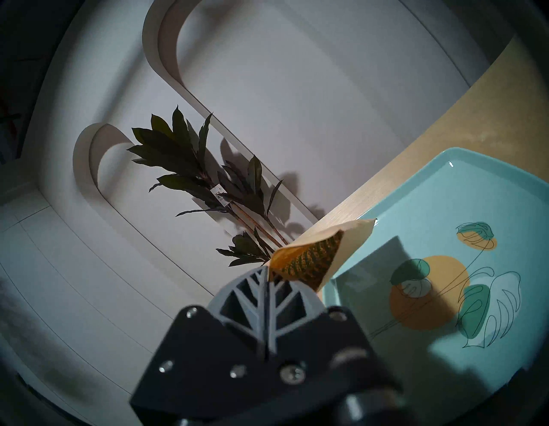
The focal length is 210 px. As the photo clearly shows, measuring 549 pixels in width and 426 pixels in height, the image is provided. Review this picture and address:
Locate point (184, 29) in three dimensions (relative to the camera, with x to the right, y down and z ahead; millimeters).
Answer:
(-595, -1256, 1219)

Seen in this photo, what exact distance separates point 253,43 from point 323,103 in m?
0.596

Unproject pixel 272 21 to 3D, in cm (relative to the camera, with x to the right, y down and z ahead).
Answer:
(0.9, -120.0, 114.0)

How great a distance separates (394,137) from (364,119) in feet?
0.775

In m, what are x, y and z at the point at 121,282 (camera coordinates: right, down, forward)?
(-1.444, 0.685, 1.825)

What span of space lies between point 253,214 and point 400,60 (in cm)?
126.0

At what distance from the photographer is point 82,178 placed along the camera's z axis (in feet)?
5.293

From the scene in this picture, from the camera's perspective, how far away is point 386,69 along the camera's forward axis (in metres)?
1.036

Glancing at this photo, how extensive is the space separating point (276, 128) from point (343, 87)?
0.497 metres

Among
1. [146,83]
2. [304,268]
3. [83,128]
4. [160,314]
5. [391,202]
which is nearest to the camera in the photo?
[304,268]

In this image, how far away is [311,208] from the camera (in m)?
1.568

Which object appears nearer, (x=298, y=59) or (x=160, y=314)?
(x=298, y=59)

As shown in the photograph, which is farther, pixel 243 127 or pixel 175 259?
pixel 175 259

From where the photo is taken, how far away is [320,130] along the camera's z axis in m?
1.357

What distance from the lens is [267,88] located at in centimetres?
130.9

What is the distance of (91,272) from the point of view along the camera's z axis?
166.2 centimetres

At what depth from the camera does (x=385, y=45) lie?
0.983 m

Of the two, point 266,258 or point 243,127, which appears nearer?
point 266,258

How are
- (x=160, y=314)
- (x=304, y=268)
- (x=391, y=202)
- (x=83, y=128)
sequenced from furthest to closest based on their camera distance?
(x=160, y=314)
(x=83, y=128)
(x=391, y=202)
(x=304, y=268)

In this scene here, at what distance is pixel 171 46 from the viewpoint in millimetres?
1273

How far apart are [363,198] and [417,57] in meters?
1.243

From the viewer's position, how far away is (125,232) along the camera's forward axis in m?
1.757

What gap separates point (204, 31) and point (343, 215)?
158.7cm
